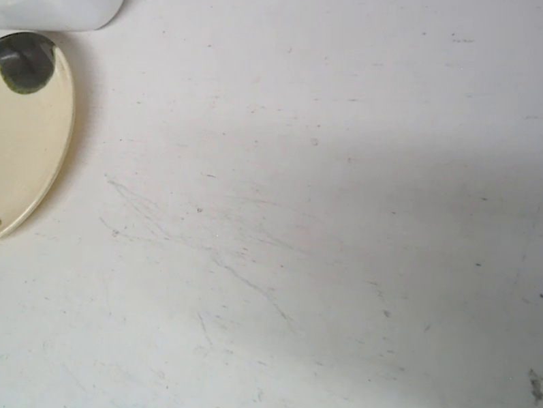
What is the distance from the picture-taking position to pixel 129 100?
278 mm

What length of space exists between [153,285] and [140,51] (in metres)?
0.145

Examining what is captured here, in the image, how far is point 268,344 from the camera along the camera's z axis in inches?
8.35

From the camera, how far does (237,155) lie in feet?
0.801

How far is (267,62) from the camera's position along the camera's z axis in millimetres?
256

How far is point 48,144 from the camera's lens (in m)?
0.286

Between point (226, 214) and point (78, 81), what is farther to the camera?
point (78, 81)

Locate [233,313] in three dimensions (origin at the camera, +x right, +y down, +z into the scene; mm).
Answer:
(-20, 49, 221)

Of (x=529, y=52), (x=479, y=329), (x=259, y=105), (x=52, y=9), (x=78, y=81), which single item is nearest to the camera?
(x=479, y=329)

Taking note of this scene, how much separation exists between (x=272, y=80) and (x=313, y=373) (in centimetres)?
14.0

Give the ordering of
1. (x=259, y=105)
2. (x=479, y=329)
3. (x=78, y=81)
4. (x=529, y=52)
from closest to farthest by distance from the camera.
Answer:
(x=479, y=329)
(x=529, y=52)
(x=259, y=105)
(x=78, y=81)

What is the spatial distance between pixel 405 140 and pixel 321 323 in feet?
0.285

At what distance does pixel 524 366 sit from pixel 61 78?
0.284m

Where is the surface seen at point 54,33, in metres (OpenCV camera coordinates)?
(-0.163, -0.120, 0.319)

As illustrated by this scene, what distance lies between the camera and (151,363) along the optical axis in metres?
0.225

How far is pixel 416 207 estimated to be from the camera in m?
0.212

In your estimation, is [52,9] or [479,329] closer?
[479,329]

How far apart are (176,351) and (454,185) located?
145mm

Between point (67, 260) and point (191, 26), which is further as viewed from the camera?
point (191, 26)

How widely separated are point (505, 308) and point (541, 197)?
44 millimetres

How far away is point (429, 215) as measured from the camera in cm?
21.0

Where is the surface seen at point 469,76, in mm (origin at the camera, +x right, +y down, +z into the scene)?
(86, -54, 223)

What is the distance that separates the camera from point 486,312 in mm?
193
